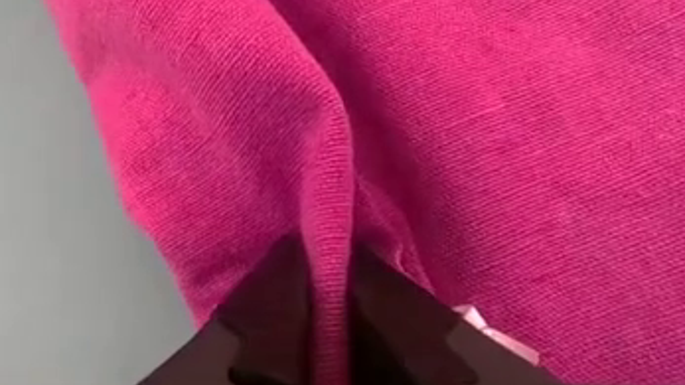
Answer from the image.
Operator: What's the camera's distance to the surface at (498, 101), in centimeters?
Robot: Around 12.7 centimeters.
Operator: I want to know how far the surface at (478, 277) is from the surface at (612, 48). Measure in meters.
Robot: Around 0.053 meters.
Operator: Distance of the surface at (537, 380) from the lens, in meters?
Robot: Around 0.065 meters.
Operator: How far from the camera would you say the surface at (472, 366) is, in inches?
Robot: Around 2.6 inches.
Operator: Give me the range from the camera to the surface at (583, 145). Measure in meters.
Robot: Around 0.126 meters.
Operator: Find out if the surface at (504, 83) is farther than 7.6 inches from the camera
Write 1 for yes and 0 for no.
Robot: 0
